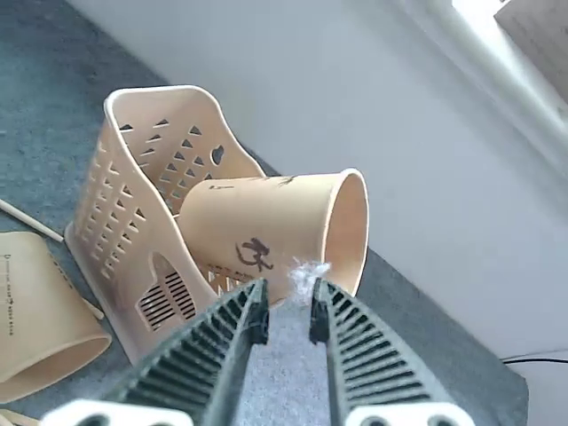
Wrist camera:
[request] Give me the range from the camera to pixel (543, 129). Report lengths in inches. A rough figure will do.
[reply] 14 in
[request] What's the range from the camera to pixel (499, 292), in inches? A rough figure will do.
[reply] 20 in
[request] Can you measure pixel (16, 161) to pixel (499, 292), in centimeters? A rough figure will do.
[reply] 55 cm
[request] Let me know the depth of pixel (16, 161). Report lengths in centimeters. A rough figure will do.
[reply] 33 cm
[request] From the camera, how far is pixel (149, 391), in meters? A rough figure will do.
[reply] 0.08 m
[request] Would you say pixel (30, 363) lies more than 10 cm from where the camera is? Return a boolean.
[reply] true
